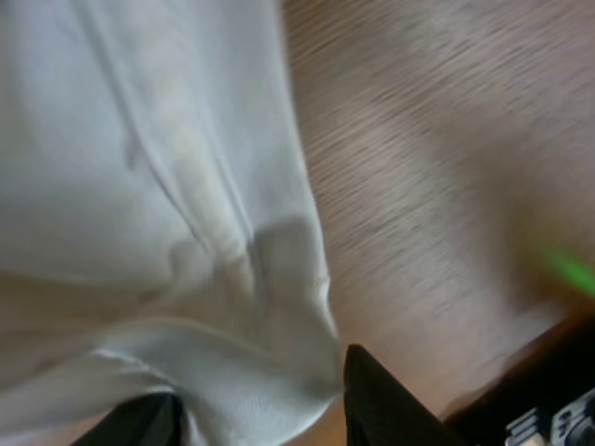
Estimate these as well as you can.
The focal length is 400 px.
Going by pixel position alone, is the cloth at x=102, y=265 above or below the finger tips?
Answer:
above
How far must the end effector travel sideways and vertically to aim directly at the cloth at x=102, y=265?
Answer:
4.8 cm to the left and 1.1 cm up
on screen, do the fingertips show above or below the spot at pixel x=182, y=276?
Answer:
below
